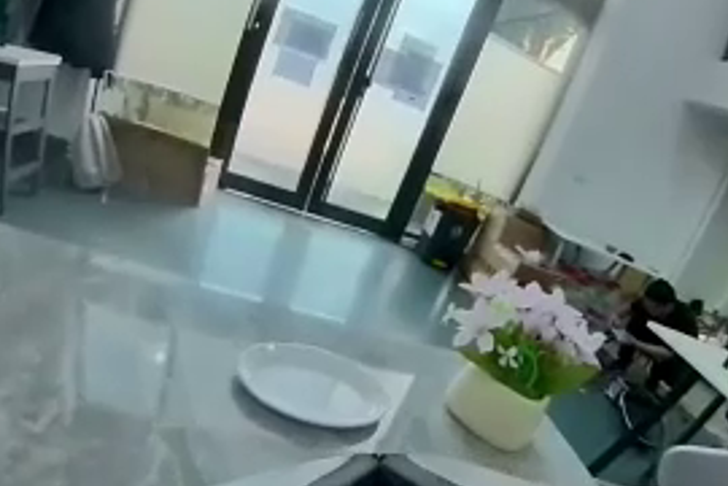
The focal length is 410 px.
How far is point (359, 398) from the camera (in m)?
0.474
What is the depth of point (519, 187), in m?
3.519
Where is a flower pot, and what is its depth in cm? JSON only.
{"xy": [508, 419], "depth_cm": 46.0}
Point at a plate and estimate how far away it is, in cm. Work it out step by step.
Pixel: (311, 387)
Endpoints: (241, 362), (384, 410)
Size in the image = √((384 - 241)² + (410 - 362)²) = 151 px
True size ≈ 17.6 cm
Distance from the camera = focal length × true size / size in the image = 410 × 17.6 / 151 = 47.8 cm
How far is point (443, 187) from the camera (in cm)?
340.4
